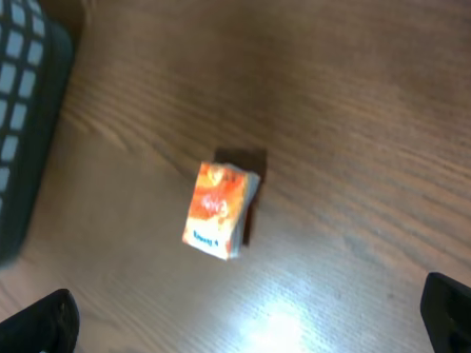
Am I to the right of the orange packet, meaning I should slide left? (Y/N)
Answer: Y
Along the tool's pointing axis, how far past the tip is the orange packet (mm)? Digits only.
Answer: 186
